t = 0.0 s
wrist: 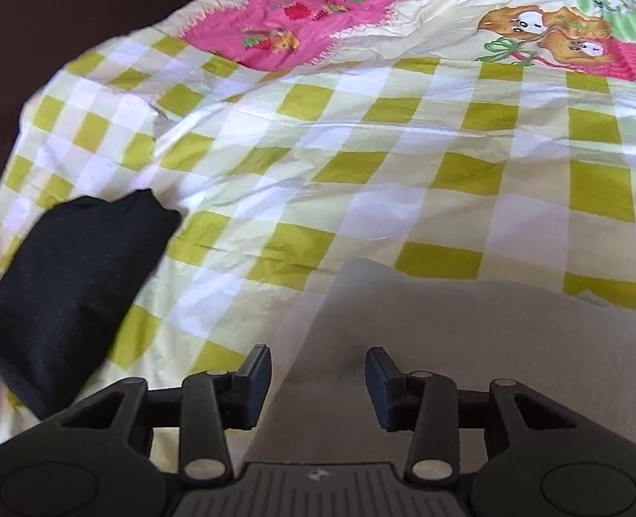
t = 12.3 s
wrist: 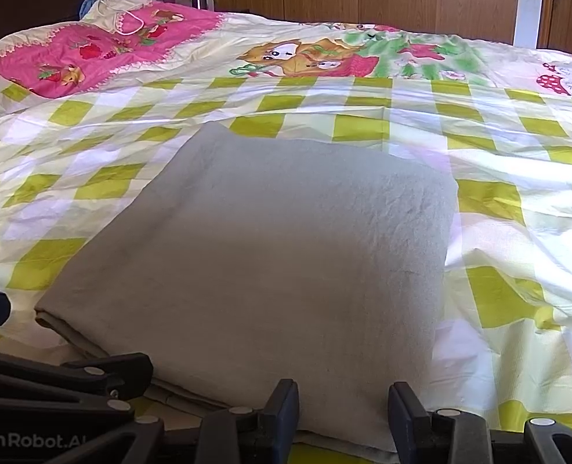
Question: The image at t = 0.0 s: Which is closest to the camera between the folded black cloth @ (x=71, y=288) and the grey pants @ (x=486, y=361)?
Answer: The grey pants.

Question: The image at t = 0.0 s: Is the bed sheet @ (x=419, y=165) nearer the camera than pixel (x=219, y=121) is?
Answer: Yes.

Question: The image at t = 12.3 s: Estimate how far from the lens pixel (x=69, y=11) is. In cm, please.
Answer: 116.2 cm.

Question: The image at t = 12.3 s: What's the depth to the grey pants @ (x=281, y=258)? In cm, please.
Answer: 23.9 cm.

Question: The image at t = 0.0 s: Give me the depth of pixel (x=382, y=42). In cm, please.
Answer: 55.9 cm.

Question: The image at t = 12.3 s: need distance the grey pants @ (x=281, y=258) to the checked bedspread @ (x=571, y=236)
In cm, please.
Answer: 22.1 cm.

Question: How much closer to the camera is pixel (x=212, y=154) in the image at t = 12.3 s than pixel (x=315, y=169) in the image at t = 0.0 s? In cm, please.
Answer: 5.2 cm.

